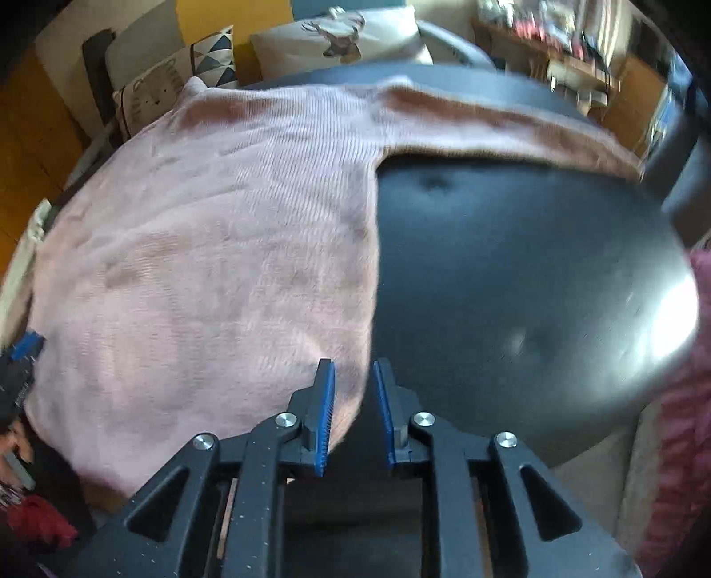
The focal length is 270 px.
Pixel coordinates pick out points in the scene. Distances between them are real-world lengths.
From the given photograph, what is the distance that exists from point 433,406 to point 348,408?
0.043 m

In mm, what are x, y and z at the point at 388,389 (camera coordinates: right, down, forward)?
(13, 33, 90)

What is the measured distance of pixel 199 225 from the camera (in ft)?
0.568

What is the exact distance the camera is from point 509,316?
0.459ft

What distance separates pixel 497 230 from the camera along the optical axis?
16.3 centimetres

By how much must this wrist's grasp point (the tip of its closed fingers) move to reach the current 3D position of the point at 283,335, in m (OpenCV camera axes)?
(-0.036, -0.016, 0.007)

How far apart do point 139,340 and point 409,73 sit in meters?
0.412

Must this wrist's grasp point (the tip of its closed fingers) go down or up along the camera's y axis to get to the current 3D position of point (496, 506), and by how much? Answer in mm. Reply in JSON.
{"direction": "down", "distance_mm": 19}

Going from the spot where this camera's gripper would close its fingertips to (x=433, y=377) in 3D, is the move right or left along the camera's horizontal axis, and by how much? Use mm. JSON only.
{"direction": "right", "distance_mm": 41}

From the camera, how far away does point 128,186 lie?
0.242 meters

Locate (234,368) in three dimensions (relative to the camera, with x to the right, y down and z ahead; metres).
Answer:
(-0.061, 0.038, 0.129)

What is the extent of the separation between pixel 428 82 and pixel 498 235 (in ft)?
0.800

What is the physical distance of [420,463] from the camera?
0.206ft

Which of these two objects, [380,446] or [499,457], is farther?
[380,446]

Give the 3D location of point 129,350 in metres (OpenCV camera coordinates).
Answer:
(-0.150, 0.037, 0.137)

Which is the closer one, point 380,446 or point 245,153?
point 380,446

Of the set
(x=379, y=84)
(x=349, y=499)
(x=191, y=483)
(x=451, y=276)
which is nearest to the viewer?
(x=191, y=483)

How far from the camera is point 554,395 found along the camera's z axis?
119 millimetres

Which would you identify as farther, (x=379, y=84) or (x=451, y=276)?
(x=379, y=84)

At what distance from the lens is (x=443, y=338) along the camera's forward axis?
14.0 centimetres

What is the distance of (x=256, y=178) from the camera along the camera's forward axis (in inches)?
7.51

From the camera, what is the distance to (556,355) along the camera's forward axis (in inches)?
5.01

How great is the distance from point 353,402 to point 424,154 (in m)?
0.191

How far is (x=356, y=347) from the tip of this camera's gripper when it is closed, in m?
0.012

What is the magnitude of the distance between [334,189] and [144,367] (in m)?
0.173

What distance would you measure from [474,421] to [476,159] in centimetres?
19.7

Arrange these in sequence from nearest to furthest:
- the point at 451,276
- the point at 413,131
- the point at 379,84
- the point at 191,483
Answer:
the point at 191,483 → the point at 451,276 → the point at 413,131 → the point at 379,84
